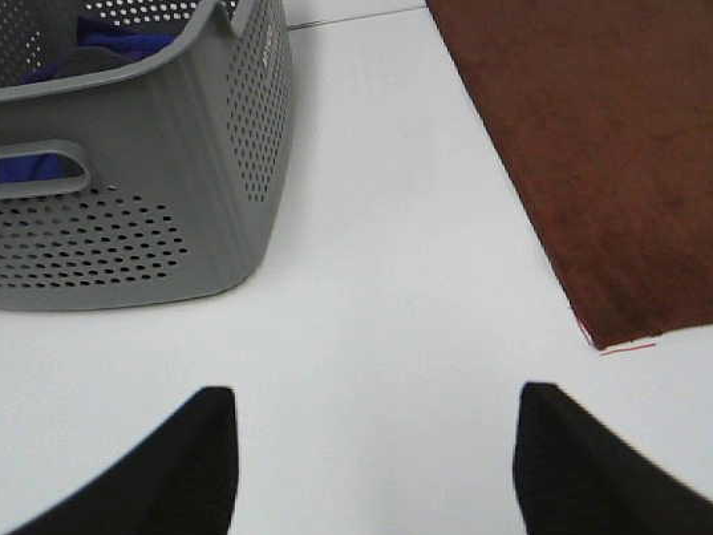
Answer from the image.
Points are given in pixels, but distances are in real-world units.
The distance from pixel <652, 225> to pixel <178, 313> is 348 millimeters.
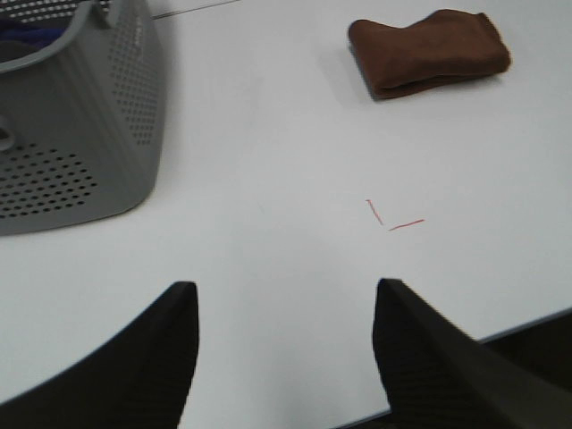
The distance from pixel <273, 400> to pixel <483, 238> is 235 millimeters.
